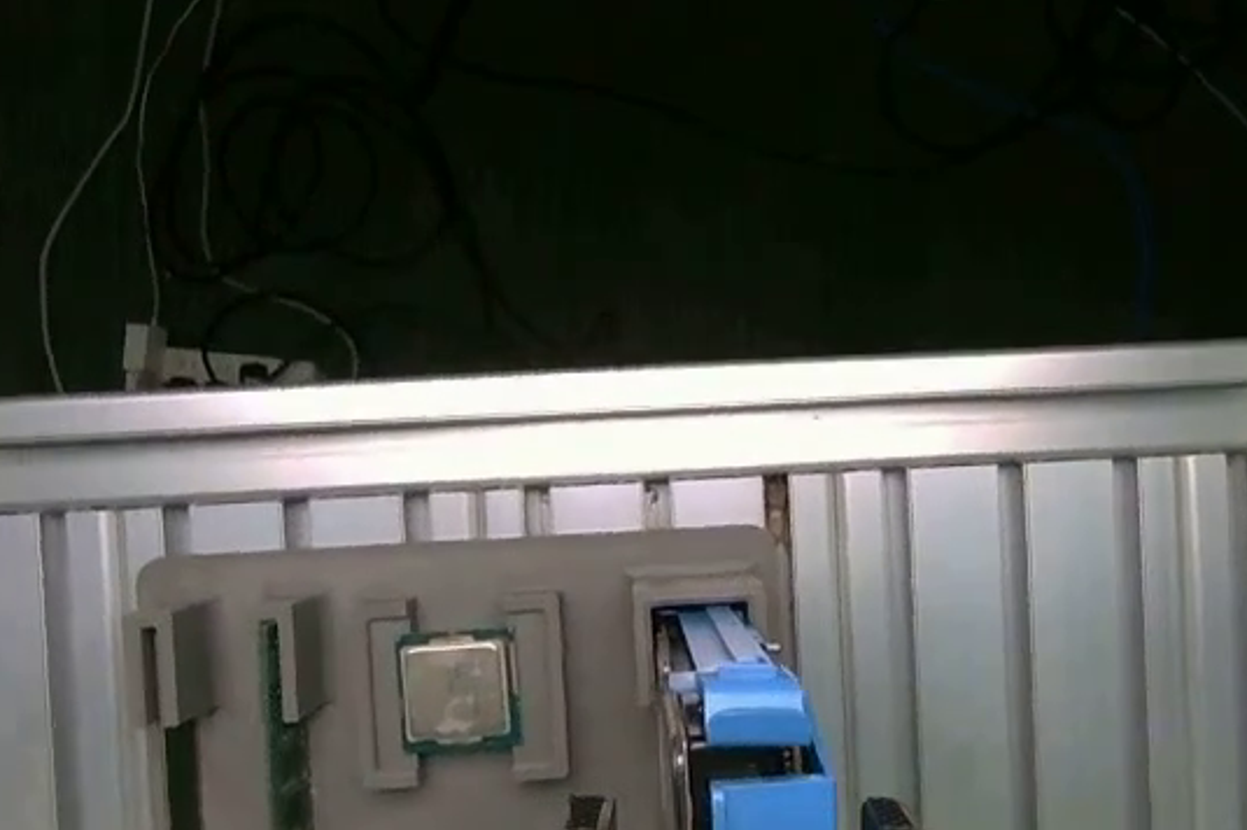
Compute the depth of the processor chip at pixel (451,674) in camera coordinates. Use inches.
11.2 in
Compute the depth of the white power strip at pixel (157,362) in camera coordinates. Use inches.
43.0 in
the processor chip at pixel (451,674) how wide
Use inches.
1.3 in
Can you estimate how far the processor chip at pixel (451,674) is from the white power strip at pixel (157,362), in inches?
39.5 in
